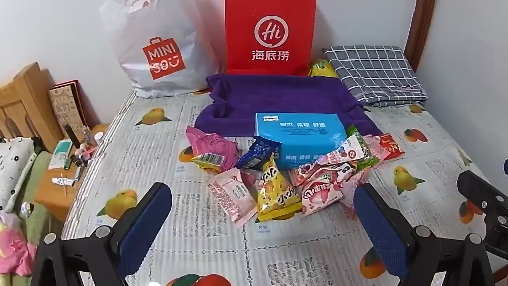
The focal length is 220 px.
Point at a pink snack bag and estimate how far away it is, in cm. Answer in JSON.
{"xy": [228, 187], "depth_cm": 28.9}
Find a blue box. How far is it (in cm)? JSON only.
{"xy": [305, 137], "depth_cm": 34.3}
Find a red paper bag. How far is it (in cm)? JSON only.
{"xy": [269, 21], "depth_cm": 49.7}
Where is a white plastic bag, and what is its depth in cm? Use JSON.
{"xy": [159, 39], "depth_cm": 43.8}
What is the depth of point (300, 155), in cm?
34.7
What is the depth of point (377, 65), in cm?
63.7
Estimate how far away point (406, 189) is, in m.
0.32
